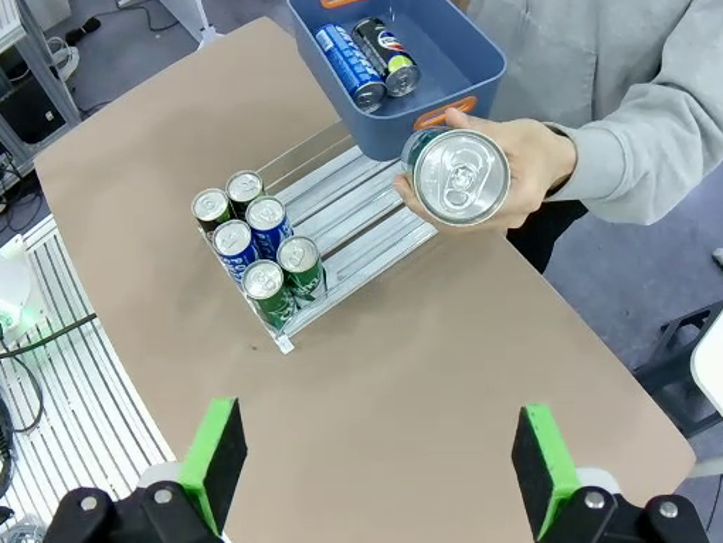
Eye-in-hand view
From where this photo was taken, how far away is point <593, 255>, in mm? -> About 1759 mm from the camera.
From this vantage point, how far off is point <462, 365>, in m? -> The camera is 0.705 m from point <462, 365>.
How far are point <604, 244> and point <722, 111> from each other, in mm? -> Straight line: 1426 mm.
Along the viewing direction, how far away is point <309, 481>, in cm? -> I'd say 64.8 cm.
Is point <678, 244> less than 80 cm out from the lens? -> No
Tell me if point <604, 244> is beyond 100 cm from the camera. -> Yes
